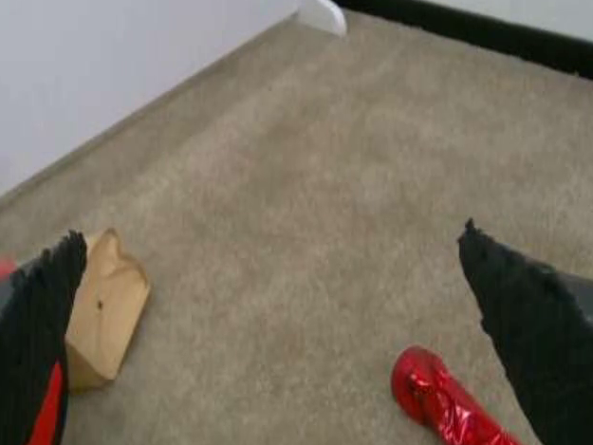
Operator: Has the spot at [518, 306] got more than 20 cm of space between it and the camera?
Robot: no
